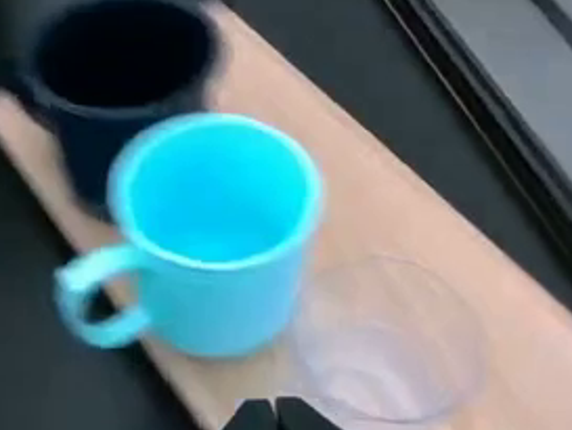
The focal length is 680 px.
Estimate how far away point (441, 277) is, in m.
0.379
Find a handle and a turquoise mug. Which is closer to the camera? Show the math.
Handle: at (114, 261), depth ~ 27.9 cm
Turquoise mug: at (212, 179), depth ~ 32.2 cm
Comparison: 27.9 < 32.2
Closer to the camera: handle
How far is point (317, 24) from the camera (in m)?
0.549
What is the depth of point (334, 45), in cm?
53.7
